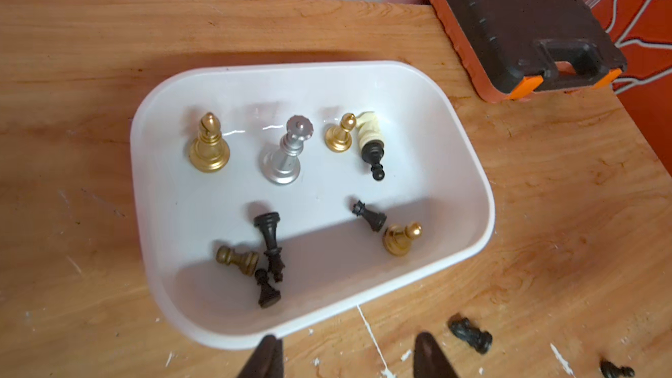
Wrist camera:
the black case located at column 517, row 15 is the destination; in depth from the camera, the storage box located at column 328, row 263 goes farther
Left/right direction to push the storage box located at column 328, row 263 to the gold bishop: left.
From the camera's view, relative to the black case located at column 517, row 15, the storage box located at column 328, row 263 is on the left.
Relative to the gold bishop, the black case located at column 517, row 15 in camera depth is farther.
